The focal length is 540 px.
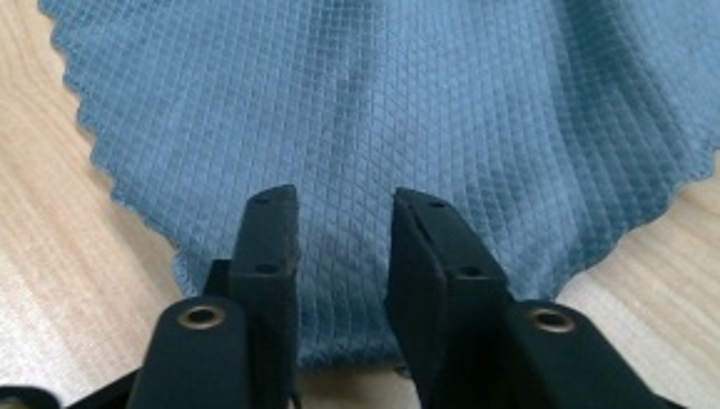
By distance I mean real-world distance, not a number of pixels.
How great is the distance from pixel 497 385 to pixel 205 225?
0.06 m

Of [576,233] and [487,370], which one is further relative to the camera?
[576,233]

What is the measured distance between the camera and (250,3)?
0.14 m

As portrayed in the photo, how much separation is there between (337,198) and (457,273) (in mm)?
39

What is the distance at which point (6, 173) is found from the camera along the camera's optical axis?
0.11 metres

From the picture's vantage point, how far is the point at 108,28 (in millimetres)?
135

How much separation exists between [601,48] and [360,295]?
3.79 inches

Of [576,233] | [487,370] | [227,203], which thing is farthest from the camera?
[576,233]

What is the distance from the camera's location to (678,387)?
0.11 m

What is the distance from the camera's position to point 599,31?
0.15 metres

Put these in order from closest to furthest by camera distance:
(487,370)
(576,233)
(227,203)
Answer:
(487,370)
(227,203)
(576,233)

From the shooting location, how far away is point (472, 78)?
0.14 m

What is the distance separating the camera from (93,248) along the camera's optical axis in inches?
4.27

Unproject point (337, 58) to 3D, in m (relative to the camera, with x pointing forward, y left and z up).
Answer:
(0.135, 0.006, 0.036)

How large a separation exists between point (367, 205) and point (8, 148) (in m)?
0.08

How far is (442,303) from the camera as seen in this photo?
0.07 m

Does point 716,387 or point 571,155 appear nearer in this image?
point 716,387

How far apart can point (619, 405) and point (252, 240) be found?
1.94 inches

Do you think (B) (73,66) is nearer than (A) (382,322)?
No

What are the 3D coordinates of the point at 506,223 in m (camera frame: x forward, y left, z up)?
(0.106, -0.027, -0.004)

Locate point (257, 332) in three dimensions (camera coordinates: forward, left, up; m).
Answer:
(0.072, 0.014, -0.017)

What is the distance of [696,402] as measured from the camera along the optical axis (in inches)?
4.37

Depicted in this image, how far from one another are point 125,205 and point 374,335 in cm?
6.1
